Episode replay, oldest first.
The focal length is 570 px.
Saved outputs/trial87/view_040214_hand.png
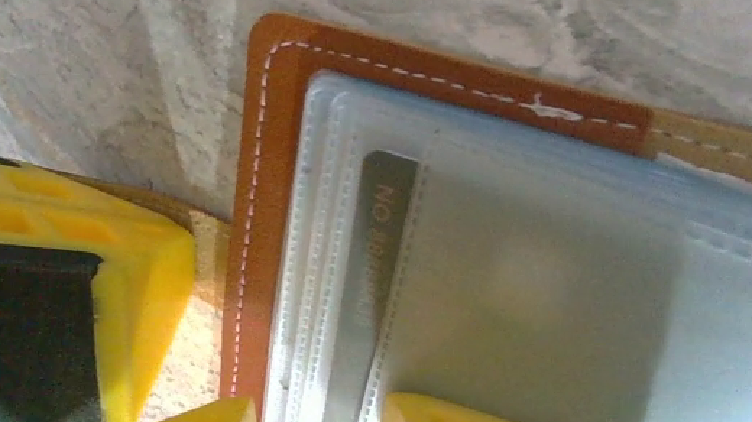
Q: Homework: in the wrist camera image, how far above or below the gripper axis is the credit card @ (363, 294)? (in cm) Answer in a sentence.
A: Measured in the wrist cam image, the credit card @ (363, 294)'s vertical distance from the end effector's aim line is 2.0 centimeters up.
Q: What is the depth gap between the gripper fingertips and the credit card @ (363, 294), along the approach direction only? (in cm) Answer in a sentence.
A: Measured along the approach axis, the fingertips are short of the credit card @ (363, 294) by 0.8 centimeters.
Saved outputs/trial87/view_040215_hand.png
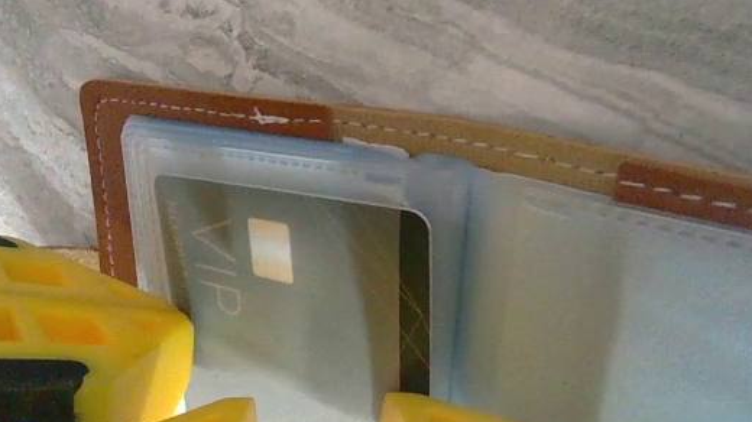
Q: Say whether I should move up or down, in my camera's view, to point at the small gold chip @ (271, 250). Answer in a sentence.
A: Seen from the hand camera, aiming at the small gold chip @ (271, 250) calls for a shift up.
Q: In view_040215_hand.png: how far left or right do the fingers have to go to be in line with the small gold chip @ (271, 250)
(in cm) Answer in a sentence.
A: Centering the tool tip on the small gold chip @ (271, 250) calls for a sideways translation of 0.9 centimeters left.
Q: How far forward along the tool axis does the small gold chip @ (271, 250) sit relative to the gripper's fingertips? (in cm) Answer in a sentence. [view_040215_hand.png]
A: The along-axis distance from the fingertips to the small gold chip @ (271, 250) works out to 1.4 centimeters.
